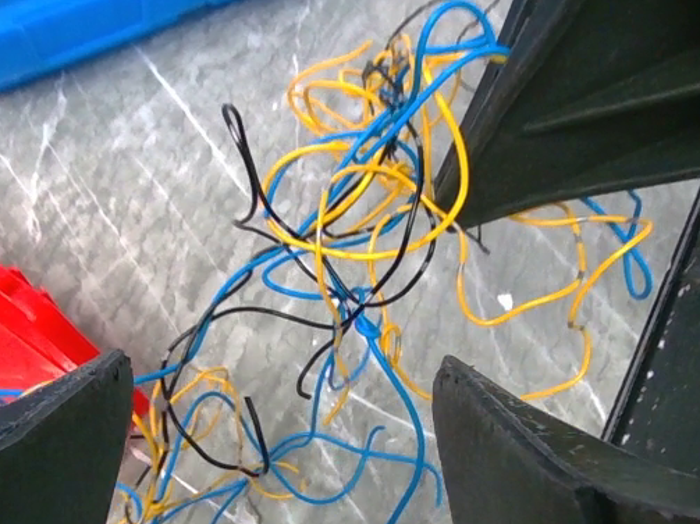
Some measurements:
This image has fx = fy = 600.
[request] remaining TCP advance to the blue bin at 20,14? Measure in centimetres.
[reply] Approximately 23.0 centimetres
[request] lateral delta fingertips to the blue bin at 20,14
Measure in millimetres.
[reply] Left 147 millimetres
